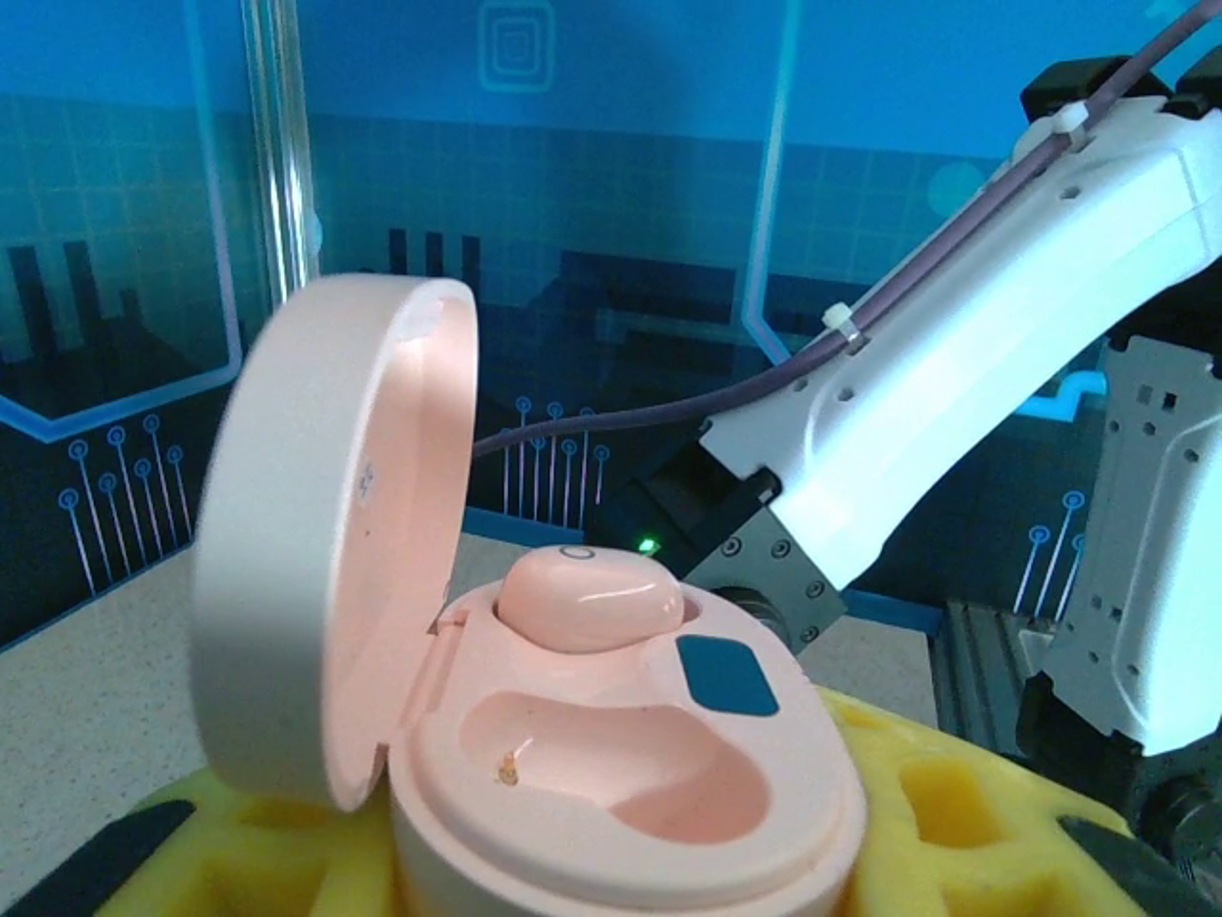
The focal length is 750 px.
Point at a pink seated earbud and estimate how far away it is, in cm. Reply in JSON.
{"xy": [575, 600], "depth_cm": 8.9}
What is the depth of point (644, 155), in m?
0.674
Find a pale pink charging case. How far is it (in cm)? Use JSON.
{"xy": [587, 782], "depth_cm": 7.0}
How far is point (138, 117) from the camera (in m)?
0.633
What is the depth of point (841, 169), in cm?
62.8
